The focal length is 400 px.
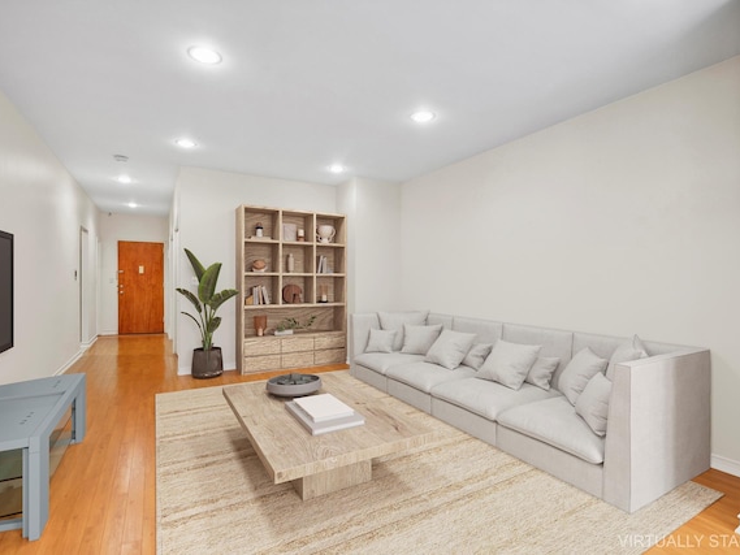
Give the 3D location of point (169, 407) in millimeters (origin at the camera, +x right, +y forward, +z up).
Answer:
(-1850, 3651, -1201)

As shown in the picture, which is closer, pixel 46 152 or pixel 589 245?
pixel 589 245

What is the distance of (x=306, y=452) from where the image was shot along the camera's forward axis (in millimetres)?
1931

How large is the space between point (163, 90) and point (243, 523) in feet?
9.38

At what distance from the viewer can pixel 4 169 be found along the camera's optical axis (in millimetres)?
3000

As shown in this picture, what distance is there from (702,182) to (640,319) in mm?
987

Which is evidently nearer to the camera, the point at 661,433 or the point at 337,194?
the point at 661,433

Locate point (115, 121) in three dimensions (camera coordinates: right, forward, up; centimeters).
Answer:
(-221, 343, 136)

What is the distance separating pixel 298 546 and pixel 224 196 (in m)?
4.33

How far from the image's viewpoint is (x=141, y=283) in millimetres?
8600

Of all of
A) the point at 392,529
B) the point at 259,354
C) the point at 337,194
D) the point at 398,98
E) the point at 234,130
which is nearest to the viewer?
the point at 392,529

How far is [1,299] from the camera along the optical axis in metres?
2.71

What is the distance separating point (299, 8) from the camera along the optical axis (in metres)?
2.00

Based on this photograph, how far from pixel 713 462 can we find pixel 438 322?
2.59 m

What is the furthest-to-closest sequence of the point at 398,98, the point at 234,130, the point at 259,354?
1. the point at 259,354
2. the point at 234,130
3. the point at 398,98

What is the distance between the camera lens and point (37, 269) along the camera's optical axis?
3730mm

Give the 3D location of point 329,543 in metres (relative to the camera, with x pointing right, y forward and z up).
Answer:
(-0.18, 1.81, -1.22)

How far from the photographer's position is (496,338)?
374 cm

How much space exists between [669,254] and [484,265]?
1.71 m

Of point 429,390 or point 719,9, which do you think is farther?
point 429,390

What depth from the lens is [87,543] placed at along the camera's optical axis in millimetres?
1811

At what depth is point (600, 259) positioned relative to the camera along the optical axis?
10.4 feet

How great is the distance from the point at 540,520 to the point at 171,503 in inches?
76.0
